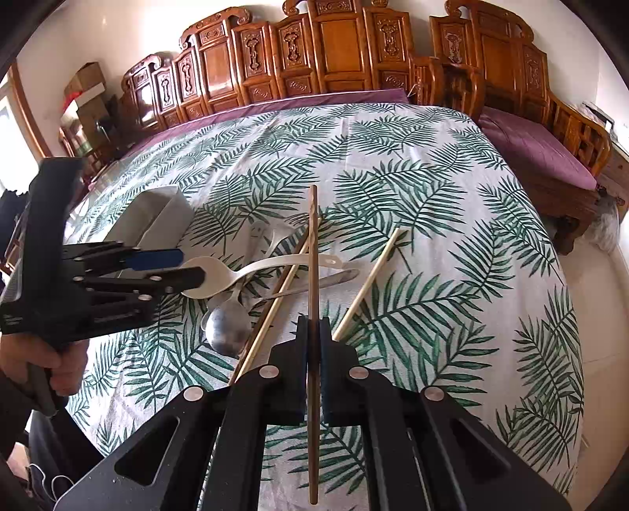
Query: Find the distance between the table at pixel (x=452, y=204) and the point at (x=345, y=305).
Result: about 19.1 cm
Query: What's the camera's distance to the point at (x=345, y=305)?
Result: about 21.1 cm
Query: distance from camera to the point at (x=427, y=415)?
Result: about 5.7 cm
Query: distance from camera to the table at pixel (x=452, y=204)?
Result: about 26.2 cm
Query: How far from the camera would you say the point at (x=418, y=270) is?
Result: about 21.9 cm
